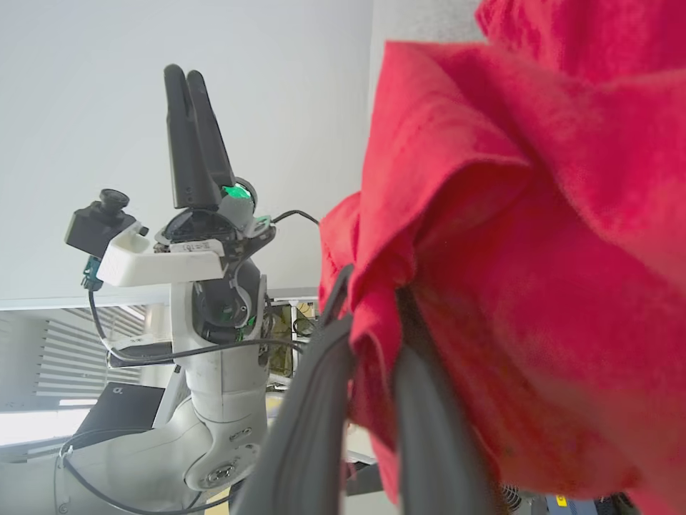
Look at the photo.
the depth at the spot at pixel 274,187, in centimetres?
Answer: 68.4 centimetres
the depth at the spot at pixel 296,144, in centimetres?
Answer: 66.5 centimetres
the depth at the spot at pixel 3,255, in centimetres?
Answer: 71.6 centimetres
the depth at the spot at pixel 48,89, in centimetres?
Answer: 64.2 centimetres
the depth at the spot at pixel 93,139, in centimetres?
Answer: 66.2 centimetres
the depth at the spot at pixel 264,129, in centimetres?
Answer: 65.8 centimetres
